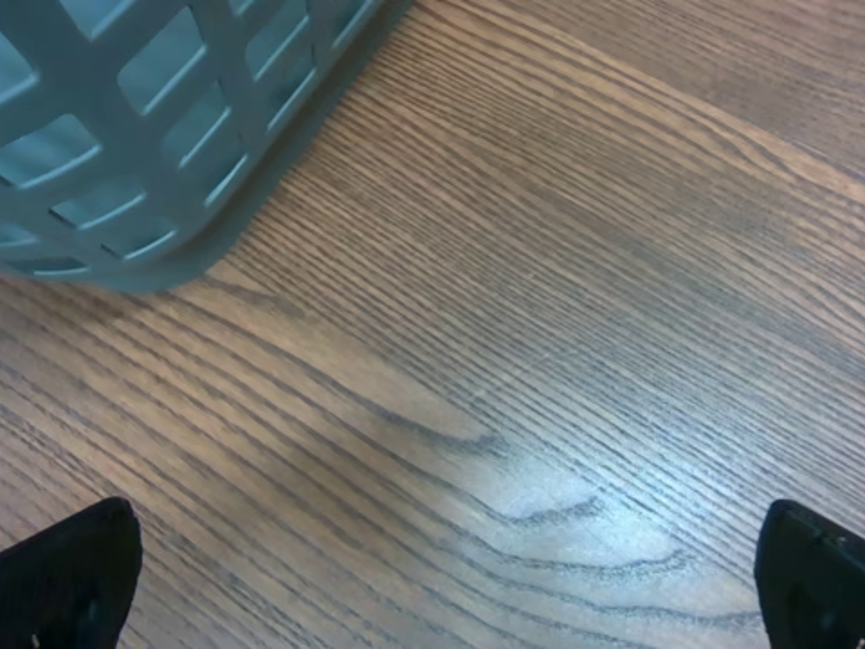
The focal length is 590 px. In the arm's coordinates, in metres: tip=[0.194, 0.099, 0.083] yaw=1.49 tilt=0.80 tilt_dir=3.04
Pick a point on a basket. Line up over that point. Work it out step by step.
Basket: at (179, 101)
Going straight down, the gripper lands at: (431, 533)
Gap right in the image ≈ -0.057 m
Gap up in the image ≈ 0.088 m
Image right, in the arm's axes = (cos(yaw), sin(yaw)) = (cos(1.49), sin(1.49)) = (0.081, 0.997)
Image up, in the arm's axes = (-sin(yaw), cos(yaw)) = (-0.997, 0.081)
Move = gap right × image right + gap up × image up = -0.057 × (0.081, 0.997) + 0.088 × (-0.997, 0.081) = (-0.092, -0.050) m
New position = tip + move = (0.194, 0.099) + (-0.092, -0.050) = (0.102, 0.049) m
Length of the move = √((-0.092)² + (-0.050)²) = 0.105 m
Lined up before moving (within 0.02 m)? 0.105 ≥ 0.02, so no
